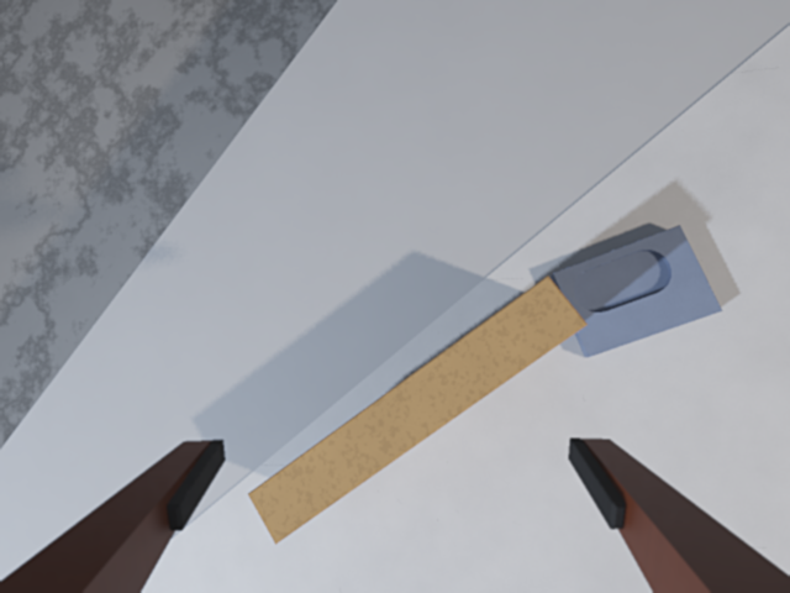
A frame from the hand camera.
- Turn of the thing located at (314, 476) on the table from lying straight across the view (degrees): 35 deg
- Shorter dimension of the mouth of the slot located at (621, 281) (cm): 2.8 cm
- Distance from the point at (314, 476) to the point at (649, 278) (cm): 22.6 cm
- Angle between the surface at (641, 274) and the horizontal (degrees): 0 deg
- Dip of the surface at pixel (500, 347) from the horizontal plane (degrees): 0 deg
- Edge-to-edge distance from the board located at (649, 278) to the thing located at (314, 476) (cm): 0.4 cm
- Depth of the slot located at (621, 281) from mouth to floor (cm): 0.6 cm
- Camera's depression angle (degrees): 75 deg
